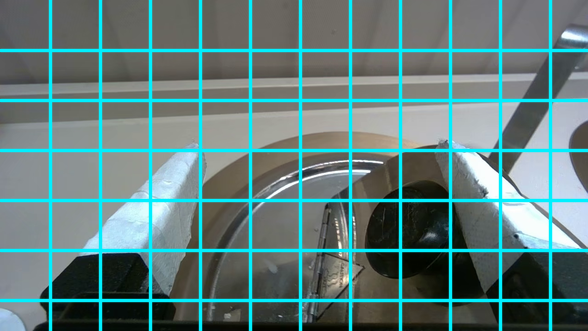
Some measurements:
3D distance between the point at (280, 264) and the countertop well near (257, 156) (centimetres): 9
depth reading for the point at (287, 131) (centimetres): 28
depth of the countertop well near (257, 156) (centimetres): 23
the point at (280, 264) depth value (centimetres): 18
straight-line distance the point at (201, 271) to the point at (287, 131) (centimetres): 15
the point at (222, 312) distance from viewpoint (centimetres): 16
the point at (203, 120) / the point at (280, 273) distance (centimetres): 17
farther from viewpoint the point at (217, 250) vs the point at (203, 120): point at (203, 120)
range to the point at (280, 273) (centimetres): 18
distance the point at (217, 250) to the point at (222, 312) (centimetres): 4
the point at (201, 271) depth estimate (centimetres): 17
